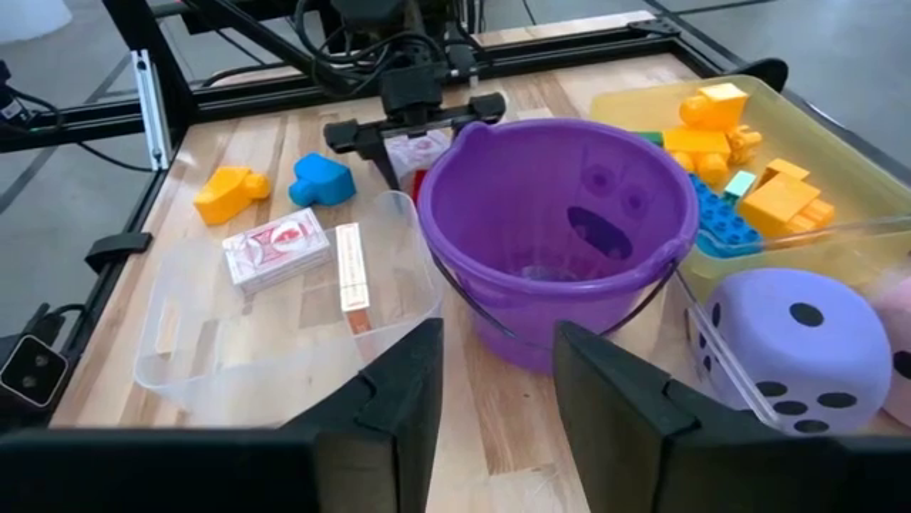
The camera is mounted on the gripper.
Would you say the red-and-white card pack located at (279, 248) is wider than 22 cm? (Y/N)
N

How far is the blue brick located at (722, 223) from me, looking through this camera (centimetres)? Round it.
About 38 cm.

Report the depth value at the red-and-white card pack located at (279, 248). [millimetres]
The red-and-white card pack located at (279, 248) sits about 437 mm away.

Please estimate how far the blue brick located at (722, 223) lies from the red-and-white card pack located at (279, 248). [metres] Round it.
The distance is about 0.39 m.

